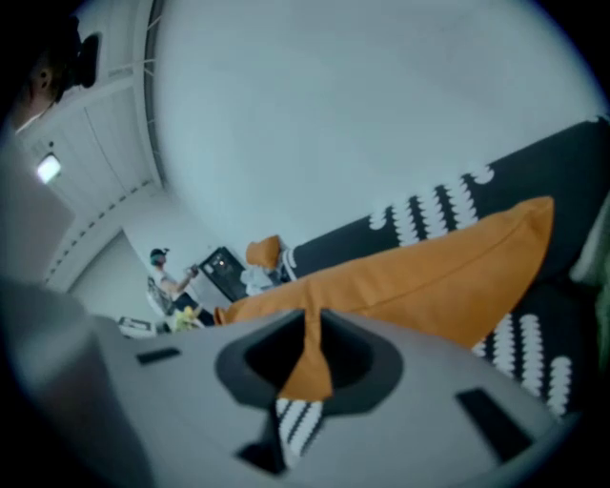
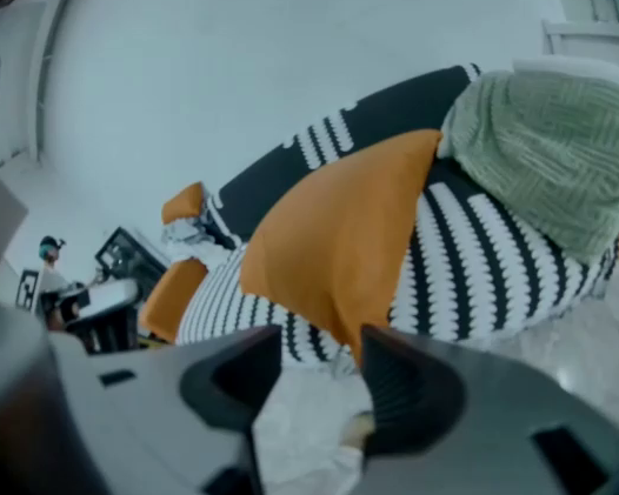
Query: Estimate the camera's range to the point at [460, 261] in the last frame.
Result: 24.7cm
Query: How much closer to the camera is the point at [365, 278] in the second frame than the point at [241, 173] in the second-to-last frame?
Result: 44.2cm
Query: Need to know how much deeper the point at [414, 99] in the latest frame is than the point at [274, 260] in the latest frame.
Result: 14.7cm
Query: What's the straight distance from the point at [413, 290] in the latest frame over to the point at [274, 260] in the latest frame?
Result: 23.7cm
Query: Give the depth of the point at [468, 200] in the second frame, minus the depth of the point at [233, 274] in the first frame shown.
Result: -125.1cm
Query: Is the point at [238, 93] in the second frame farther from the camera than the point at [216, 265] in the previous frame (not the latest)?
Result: No
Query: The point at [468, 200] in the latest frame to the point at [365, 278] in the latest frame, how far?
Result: 34.5cm
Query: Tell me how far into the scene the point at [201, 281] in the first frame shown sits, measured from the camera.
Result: 162.7cm
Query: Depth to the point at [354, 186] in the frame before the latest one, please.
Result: 38.5cm
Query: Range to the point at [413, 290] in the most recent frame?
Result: 27.2cm
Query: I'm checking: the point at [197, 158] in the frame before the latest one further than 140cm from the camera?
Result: No
